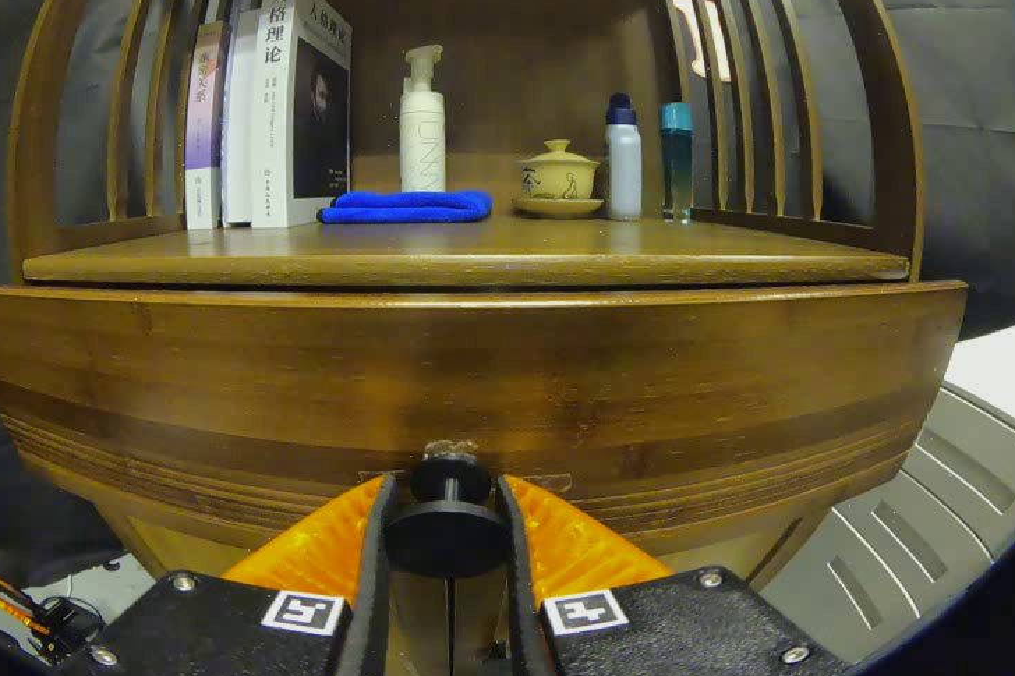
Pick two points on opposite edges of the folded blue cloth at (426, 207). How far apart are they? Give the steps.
Physical span ≈ 14.0 cm
Endpoints: (328, 207), (491, 207)
Span in pixels = 491 − 328 = 163 px
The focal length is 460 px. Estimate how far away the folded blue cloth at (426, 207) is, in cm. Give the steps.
Depth = focal length × physical span / span in pixels = 460 × 14.0 / 163 = 39.5 cm
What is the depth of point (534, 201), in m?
0.41
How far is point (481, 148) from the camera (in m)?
0.51
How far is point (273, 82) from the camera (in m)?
0.32
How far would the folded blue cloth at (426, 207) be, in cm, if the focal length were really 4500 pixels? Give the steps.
Depth = focal length × physical span / span in pixels = 4500 × 14.0 / 163 = 386.5 cm
